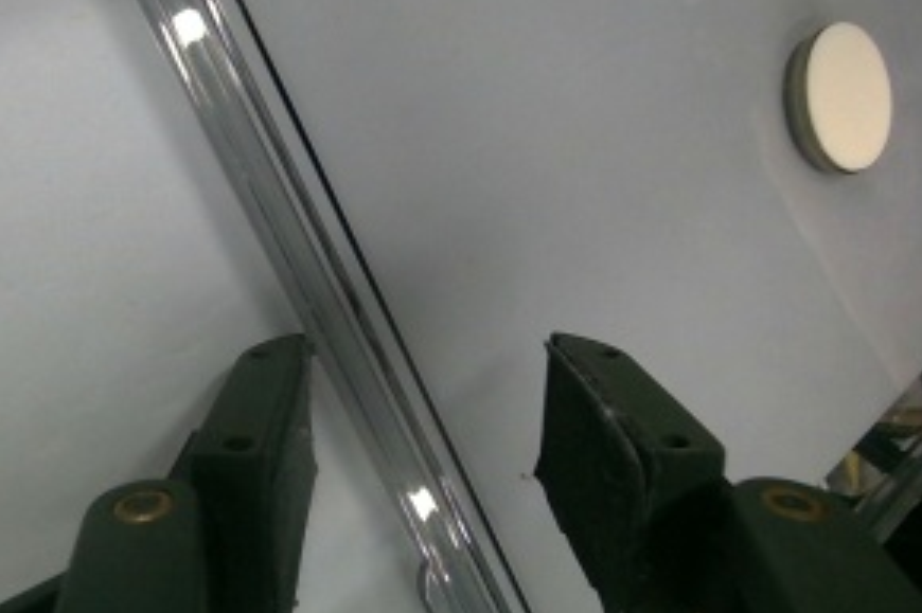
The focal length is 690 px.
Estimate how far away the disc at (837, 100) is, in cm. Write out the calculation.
Actual size ≈ 3.6 cm
Endpoints: (837, 23), (837, 173)
Size in pixels = 173 − 23 = 150 px
Depth = focal length × actual size / size in pixels = 690 × 3.6 / 150 = 16.6 cm
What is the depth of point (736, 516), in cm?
6.4
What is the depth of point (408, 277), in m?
0.114
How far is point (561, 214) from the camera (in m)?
0.129
